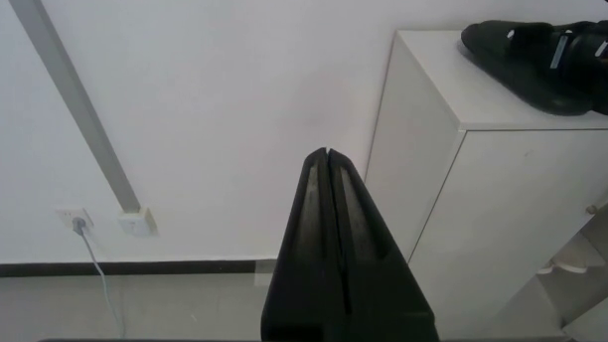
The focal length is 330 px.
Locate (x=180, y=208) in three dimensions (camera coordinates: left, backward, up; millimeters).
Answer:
(300, -778, -90)

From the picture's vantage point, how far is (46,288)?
2.978ft

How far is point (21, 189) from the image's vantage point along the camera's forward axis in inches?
27.94

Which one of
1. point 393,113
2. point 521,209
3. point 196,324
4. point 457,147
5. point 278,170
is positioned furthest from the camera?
point 196,324

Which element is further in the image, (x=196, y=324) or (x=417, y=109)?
(x=196, y=324)

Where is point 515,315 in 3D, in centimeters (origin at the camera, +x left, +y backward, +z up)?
(-52.8, -80.7, -36.2)

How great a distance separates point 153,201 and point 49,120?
261 millimetres

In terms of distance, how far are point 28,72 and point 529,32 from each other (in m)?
0.748

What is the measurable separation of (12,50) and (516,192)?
77.1cm

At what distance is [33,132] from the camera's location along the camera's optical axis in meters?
0.614

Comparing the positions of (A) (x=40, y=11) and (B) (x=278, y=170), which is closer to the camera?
(A) (x=40, y=11)

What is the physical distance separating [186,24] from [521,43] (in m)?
0.467

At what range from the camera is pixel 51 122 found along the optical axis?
0.601m

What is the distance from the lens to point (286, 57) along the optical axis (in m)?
0.550

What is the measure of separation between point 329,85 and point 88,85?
1.385ft

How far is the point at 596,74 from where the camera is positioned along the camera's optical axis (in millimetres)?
361

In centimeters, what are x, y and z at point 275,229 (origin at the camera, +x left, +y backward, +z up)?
(7.7, -85.2, -15.3)

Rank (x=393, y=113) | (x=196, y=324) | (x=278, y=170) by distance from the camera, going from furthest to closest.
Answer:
(x=196, y=324), (x=278, y=170), (x=393, y=113)

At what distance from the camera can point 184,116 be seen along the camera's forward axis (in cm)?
61.1

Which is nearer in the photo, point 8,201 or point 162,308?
point 8,201

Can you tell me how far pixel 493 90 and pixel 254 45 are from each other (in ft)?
1.176

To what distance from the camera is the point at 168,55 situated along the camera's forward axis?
1.749 feet

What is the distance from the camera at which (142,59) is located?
1.755 feet
